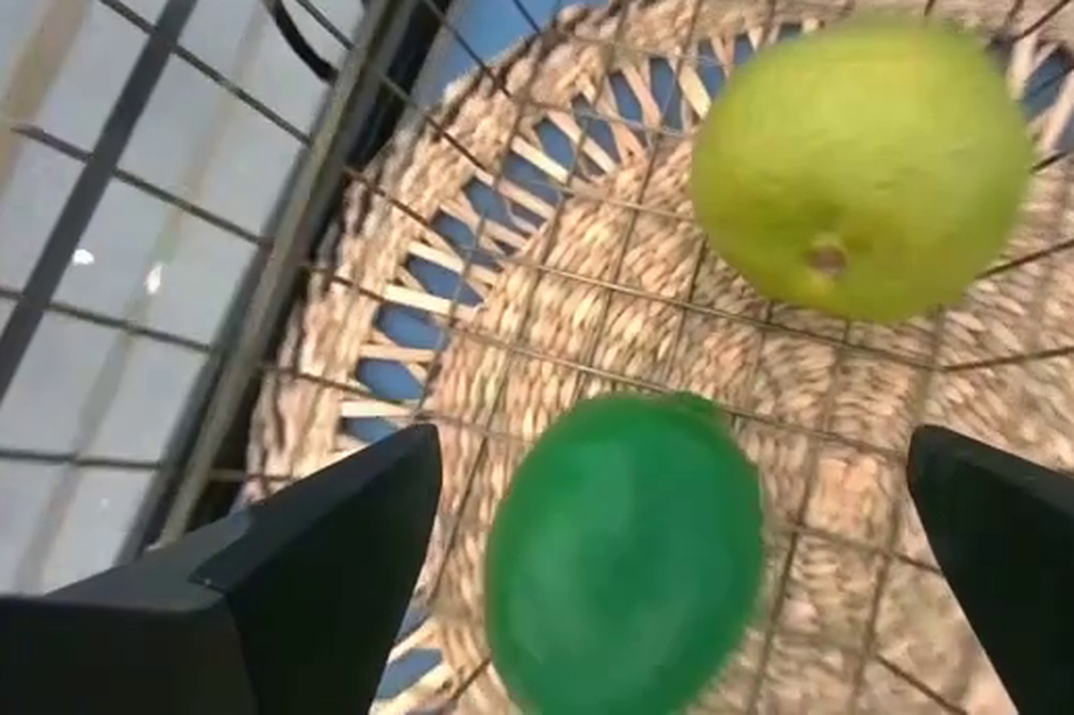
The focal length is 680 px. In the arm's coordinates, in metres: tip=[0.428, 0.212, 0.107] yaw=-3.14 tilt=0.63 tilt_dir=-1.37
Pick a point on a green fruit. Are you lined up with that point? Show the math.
Green fruit: pixel (620, 549)
Going straight down, the gripper lands at: (689, 486)
Gap right in the image ≈ -0.015 m
Gap up in the image ≈ -0.015 m
Image right, in the arm's axes = (cos(yaw), sin(yaw)) = (cos(-3.14), sin(-3.14)) = (-1.000, -0.002)
Image up, in the arm's axes = (-sin(yaw), cos(yaw)) = (0.002, -1.000)
Move = gap right * image right + gap up * image up = -0.015 * (-1.000, -0.002) + (-0.015) * (0.002, -1.000) = (0.015, 0.015) m
Target = tip + move = (0.428, 0.212) + (0.015, 0.015) = (0.443, 0.227) m
Length of the move = sqrt(0.015^2 + 0.015^2) = 0.021 m
Lined up (within 0.02 m)? 0.021 >= 0.02, so no
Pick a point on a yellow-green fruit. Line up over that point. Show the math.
Yellow-green fruit: pixel (858, 165)
Going straight down, the gripper lands at: (689, 486)
Gap right in the image ≈ 0.041 m
Gap up in the image ≈ 0.068 m
Image right, in the arm's axes = (cos(yaw), sin(yaw)) = (cos(-3.14), sin(-3.14)) = (-1.000, -0.002)
Image up, in the arm's axes = (-sin(yaw), cos(yaw)) = (0.002, -1.000)
Move = gap right * image right + gap up * image up = 0.041 * (-1.000, -0.002) + 0.068 * (0.002, -1.000) = (-0.041, -0.068) m
Target = tip + move = (0.428, 0.212) + (-0.041, -0.068) = (0.387, 0.144) m
Length of the move = sqrt((-0.041)^2 + (-0.068)^2) = 0.079 m
Lined up before moving (within 0.02 m)? 0.079 >= 0.02, so no
